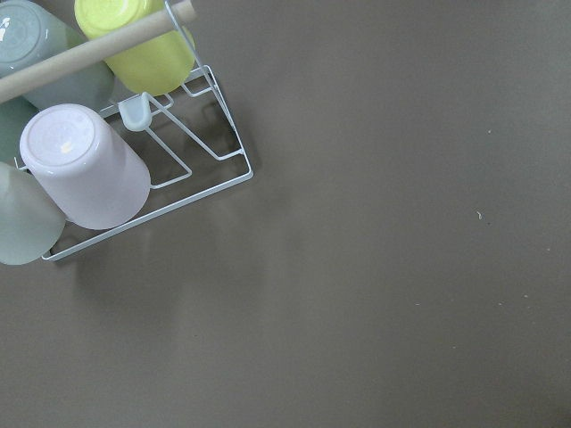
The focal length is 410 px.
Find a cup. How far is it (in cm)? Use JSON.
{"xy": [86, 167], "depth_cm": 27.3}
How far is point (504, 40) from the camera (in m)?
0.431
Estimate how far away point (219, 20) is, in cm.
46.1
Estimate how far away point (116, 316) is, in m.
0.407
